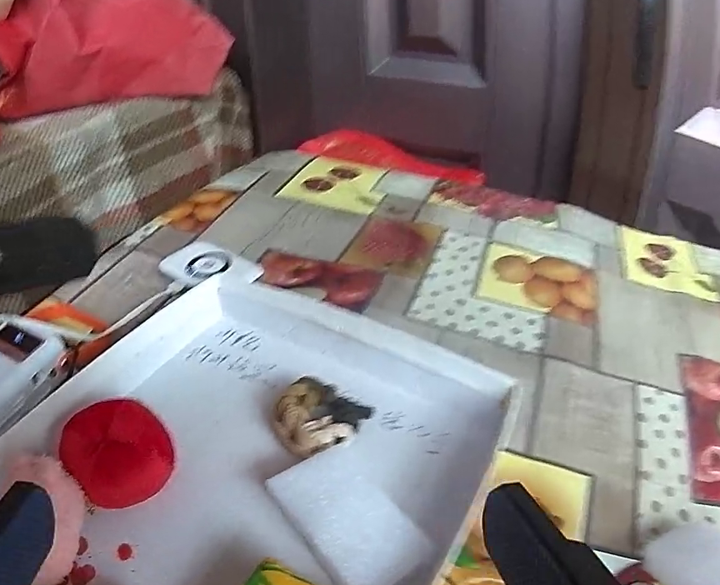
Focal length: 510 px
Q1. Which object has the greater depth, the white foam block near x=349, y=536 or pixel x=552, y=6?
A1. That would be pixel x=552, y=6.

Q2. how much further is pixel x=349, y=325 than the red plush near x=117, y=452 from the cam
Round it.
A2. 5 in behind.

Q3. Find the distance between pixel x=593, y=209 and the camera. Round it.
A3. Roughly 27 in.

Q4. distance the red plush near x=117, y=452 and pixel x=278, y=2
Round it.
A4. Best guess: 31 in.

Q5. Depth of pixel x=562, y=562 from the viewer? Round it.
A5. About 3 in.

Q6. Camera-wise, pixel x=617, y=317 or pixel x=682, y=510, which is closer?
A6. Pixel x=682, y=510 is closer to the camera.

